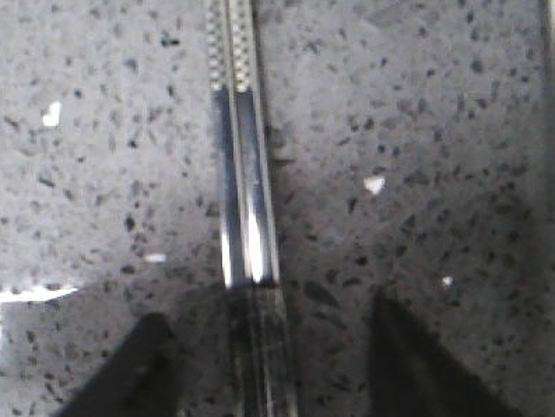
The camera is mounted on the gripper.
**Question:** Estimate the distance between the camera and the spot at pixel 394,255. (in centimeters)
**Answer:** 12.5 centimetres or so.

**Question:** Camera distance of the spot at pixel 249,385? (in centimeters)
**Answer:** Close to 12.7 centimetres.

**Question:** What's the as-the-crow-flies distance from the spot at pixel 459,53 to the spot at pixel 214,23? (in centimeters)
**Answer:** Straight line: 4.3 centimetres.

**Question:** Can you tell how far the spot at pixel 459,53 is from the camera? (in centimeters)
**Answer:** About 12.1 centimetres from the camera.

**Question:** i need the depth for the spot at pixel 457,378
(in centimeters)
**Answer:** About 9.0 centimetres from the camera.

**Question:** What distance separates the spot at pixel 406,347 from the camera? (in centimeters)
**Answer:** 9.8 centimetres or so.

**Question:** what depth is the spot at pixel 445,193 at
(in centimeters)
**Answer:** Roughly 12.4 centimetres from the viewpoint.

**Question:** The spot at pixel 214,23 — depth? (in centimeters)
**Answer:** That's 11.9 centimetres.

